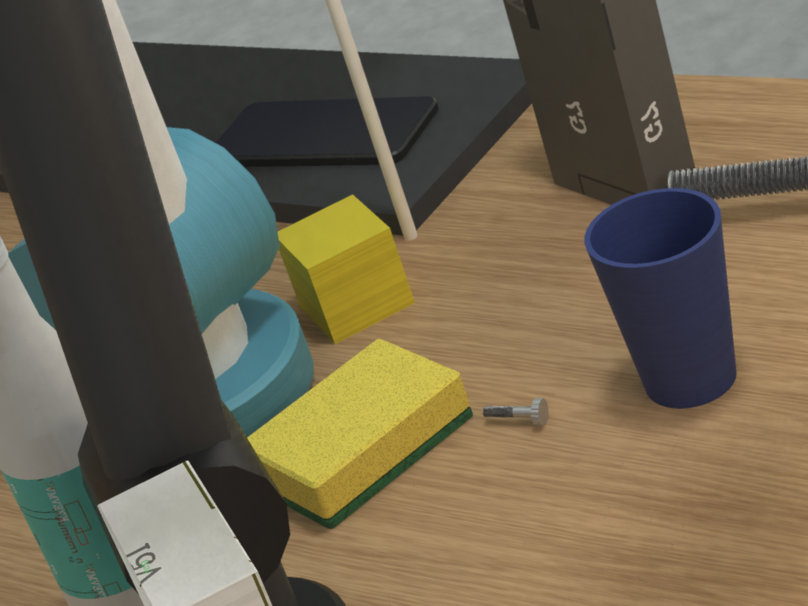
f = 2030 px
Prompt: Estimate how far from the lens pixel (746, 431) is.
[A] 99.6 cm [B] 168.8 cm
Response: [A]

Prompt: Seen from the camera, which is farther off, pixel (180, 33) or the bolt at (532, 412)?
[A] the bolt at (532, 412) [B] pixel (180, 33)
Response: [B]

Prompt: As seen in the photo, which lies farther from the camera: the sponge at (360, 430) or the phone at (323, 131)?
[A] the phone [B] the sponge
Response: [A]

Prompt: Depth to the cup at (668, 293), please.
[A] 166.5 cm [B] 57.1 cm [C] 97.5 cm
Response: [C]

Prompt: Checking: how far is pixel (63, 57) from my camera right now?
[A] 17.2 cm [B] 35.6 cm [C] 151.9 cm [D] 73.5 cm
Response: [D]

Prompt: Find the depth of pixel (234, 76).
[A] 145.3 cm [B] 45.1 cm [C] 81.0 cm [D] 25.1 cm
Response: [A]

Prompt: Find the real distance, not the image one, between the phone at (323, 131) and the cup at (668, 293).
[A] 23.8 cm [B] 13.8 cm [C] 41.0 cm
Response: [C]

